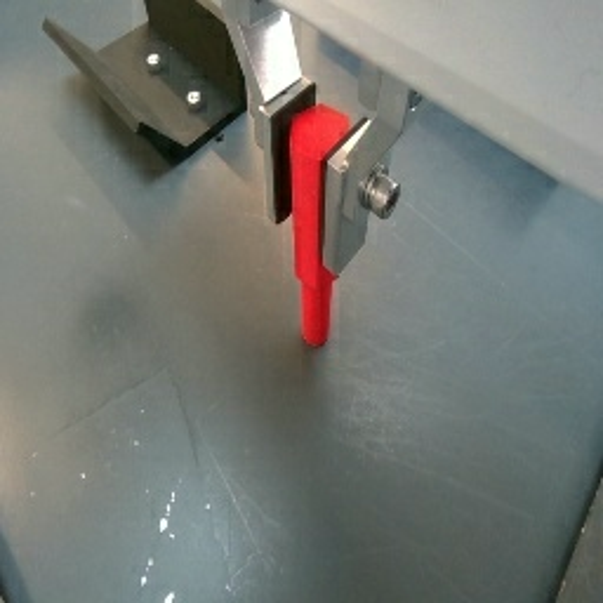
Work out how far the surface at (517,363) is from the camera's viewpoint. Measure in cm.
20.1 centimetres
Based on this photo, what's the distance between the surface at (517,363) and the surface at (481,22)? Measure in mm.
179 millimetres
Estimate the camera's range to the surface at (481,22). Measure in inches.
2.4 inches
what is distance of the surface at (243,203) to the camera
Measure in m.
0.243 metres
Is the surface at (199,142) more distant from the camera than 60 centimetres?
no
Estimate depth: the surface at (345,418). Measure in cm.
18.7 centimetres
